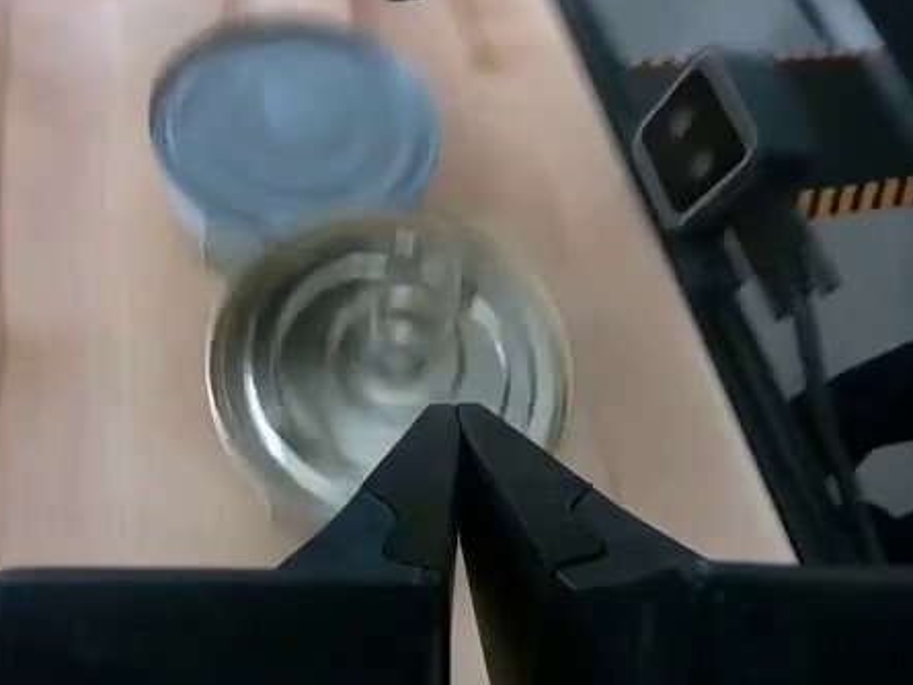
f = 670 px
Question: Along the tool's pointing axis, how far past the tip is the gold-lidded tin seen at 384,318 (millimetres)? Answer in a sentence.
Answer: The along-axis distance from the fingertips to the gold-lidded tin seen at 384,318 works out to 55 millimetres.

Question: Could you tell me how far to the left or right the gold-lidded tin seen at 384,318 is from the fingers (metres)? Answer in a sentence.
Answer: The lateral move that lines the hand up with the gold-lidded tin seen at 384,318 is 0.014 metres left.

